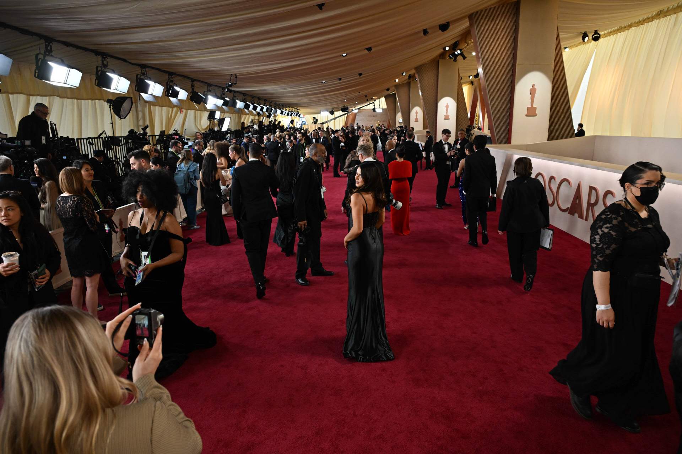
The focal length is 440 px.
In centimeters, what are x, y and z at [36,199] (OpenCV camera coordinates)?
(-315, -28, 455)

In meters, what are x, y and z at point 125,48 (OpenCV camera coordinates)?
(-4.05, -3.36, 8.27)

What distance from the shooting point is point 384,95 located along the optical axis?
136ft

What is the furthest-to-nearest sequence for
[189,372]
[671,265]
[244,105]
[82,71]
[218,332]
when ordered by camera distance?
[244,105]
[82,71]
[218,332]
[189,372]
[671,265]

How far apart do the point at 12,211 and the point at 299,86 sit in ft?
58.6

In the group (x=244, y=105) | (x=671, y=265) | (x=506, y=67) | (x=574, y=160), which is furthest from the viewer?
(x=244, y=105)

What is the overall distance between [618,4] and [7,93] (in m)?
15.3

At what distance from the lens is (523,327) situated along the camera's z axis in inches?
164

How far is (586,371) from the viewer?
2.78 meters

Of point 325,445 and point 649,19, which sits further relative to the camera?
point 649,19

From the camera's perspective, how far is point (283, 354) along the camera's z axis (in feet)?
12.2

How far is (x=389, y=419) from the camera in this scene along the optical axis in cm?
285

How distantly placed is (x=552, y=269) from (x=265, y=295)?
3.75 metres

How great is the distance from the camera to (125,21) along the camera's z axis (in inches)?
238

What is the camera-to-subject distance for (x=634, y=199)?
2.61 metres

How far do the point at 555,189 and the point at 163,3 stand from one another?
701 centimetres

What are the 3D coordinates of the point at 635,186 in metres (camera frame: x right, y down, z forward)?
(1.73, -0.24, 2.59)

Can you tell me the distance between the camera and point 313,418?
2873 millimetres

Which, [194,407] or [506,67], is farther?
[506,67]

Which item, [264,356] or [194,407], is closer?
[194,407]

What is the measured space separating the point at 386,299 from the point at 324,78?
13.8 m

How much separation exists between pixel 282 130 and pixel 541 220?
17.6 m

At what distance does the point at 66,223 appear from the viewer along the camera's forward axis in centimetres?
381
